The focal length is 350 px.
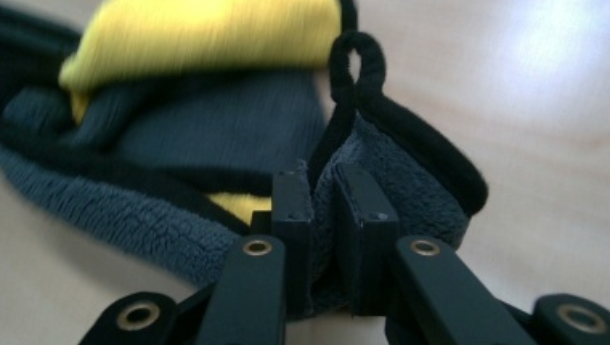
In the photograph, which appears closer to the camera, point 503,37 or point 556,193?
point 556,193

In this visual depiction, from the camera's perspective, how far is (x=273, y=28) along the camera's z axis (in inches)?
6.67

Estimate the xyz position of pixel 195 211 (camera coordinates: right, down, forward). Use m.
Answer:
(-0.035, 0.012, 0.108)

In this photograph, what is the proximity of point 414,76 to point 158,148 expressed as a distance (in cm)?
13.7

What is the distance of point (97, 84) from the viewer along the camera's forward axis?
0.163 metres

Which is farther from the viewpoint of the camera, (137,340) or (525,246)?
(525,246)

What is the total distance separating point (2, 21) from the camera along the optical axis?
0.500 ft

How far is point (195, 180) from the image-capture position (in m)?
0.154

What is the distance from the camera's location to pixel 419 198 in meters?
0.095

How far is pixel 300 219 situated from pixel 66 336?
0.398 feet

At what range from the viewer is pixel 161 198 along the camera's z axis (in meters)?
0.111

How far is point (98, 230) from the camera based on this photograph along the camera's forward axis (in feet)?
0.367

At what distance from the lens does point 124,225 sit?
0.108 metres

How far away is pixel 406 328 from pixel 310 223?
0.027 meters

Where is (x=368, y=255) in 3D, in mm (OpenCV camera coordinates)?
(13, 17, 72)

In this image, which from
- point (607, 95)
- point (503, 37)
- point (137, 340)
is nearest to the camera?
point (137, 340)

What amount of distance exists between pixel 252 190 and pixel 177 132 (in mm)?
54

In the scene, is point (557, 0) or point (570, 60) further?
point (557, 0)

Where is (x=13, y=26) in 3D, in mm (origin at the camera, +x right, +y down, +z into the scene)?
(-134, -67, 154)

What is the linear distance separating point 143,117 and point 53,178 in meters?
0.062

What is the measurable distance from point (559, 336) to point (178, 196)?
102 millimetres

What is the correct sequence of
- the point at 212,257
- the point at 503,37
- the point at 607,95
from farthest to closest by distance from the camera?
the point at 503,37, the point at 607,95, the point at 212,257

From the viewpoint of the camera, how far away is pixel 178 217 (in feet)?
0.342
